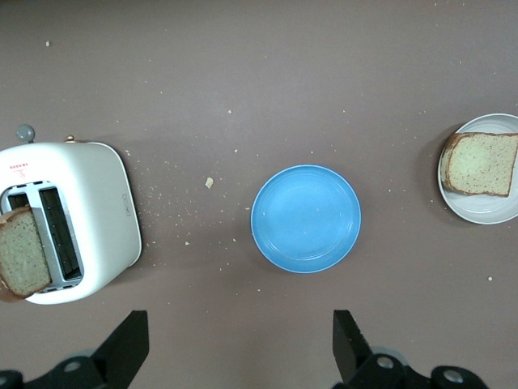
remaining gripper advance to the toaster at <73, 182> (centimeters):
25.2
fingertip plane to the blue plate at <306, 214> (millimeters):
418
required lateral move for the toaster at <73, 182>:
left
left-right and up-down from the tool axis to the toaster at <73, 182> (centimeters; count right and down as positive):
-23.8, -6.0
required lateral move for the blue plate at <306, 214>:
right
